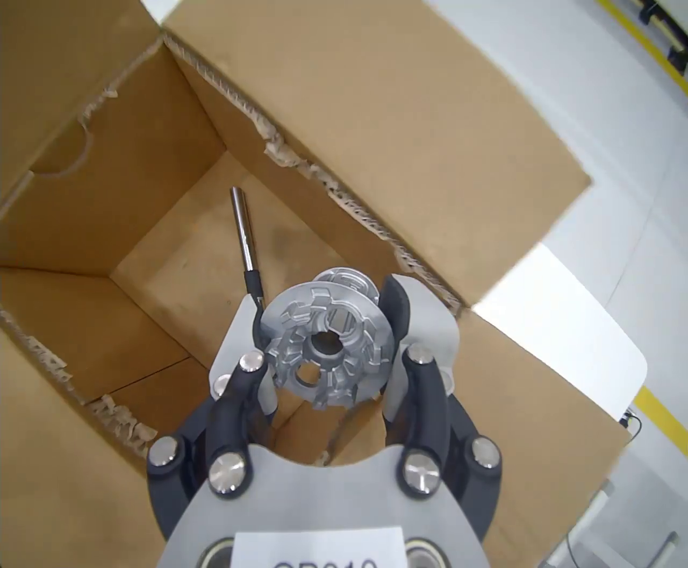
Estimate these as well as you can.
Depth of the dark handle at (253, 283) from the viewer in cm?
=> 32.4 cm
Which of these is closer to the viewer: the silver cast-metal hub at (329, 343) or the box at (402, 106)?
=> The silver cast-metal hub
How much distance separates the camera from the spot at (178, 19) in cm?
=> 17.8 cm
